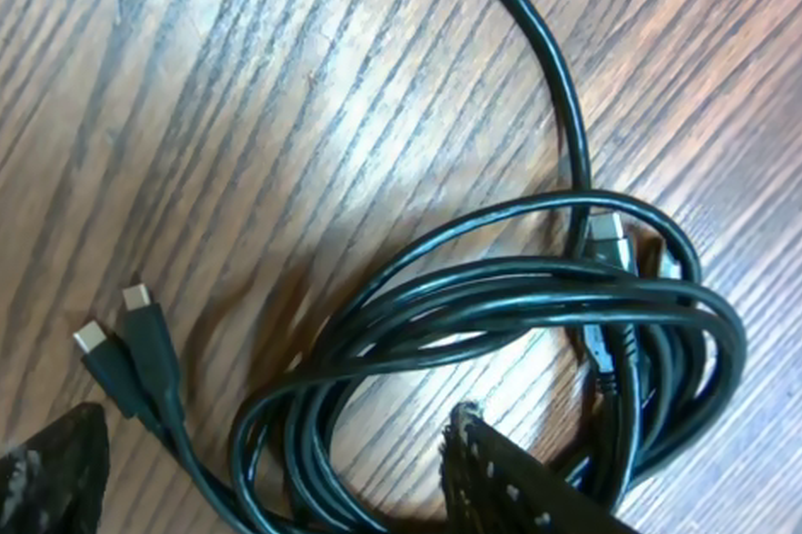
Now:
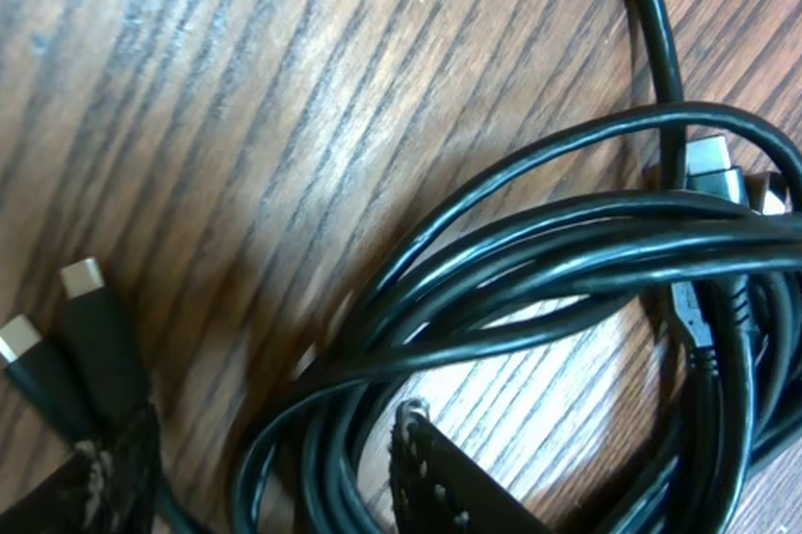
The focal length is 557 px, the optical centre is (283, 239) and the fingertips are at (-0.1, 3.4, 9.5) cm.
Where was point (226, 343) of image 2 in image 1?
[237, 346]
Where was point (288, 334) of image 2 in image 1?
[283, 341]
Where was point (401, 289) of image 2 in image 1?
[358, 317]
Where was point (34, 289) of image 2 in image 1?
[104, 301]
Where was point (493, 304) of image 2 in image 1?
[420, 333]
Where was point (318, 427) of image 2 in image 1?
[295, 412]
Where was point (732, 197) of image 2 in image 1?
[622, 260]
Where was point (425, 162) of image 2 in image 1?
[389, 221]
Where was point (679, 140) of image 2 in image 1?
[583, 215]
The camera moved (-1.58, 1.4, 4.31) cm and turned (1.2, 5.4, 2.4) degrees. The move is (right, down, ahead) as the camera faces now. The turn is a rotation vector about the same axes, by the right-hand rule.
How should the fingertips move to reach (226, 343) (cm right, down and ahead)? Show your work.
In image 1: (237, 346)
Lens distortion: small
Without the rotation = (237, 346) rotated by (-1.2, -5.4, -2.4) degrees = (188, 362)
Parallax in x = 188 − 226 = -38 px
Pixels from centre = 188 − 283 = -95 px
Depth = (focal length × move right − pixels from centre × move ahead) ÷ parallax = (557 × (-1.58) − (-95) × 4.31) ÷ (-38) = (-880.06 − (-409.45)) ÷ (-38) = -470.61 ÷ (-38) = 12.4 cm
Right of the camera = (x − centre x) × depth ÷ focal length = (226 − 283) × 12.4 ÷ 557 = -1.3 cm
Down from the camera = (y − centre y) × depth ÷ focal length = (343 − 239) × 12.4 ÷ 557 = 2.3 cm
From the fingertips = (right, down, depth) − fingertips = (-1.3, 2.3, 12.4) − (-0.1, 3.4, 9.5) = (-1.2, -1.1, 2.9) cm
If I closed now, would that point be between the fingertips? no
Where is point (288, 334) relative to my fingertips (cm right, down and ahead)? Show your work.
In image 1: (283, 341)
Lens distortion: small
Without the rotation = (283, 341) rotated by (-1.2, -5.4, -2.4) degrees = (235, 355)
Parallax in x = 235 − 288 = -53 px
Pixels from centre = 235 − 283 = -48 px
Depth = (focal length × move right − pixels from centre × move ahead) ÷ parallax = (557 × (-1.58) − (-48) × 4.31) ÷ (-53) = (-880.06 − (-206.88)) ÷ (-53) = -673.18 ÷ (-53) = 12.7 cm
Right of the camera = (x − centre x) × depth ÷ focal length = (288 − 283) × 12.7 ÷ 557 = 0.1 cm
Down from the camera = (y − centre y) × depth ÷ focal length = (334 − 239) × 12.7 ÷ 557 = 2.2 cm
From the fingertips = (right, down, depth) − fingertips = (0.1, 2.2, 12.7) − (-0.1, 3.4, 9.5) = (0.2, -1.2, 3.2) cm
If I closed now, would that point be between the fingertips? no
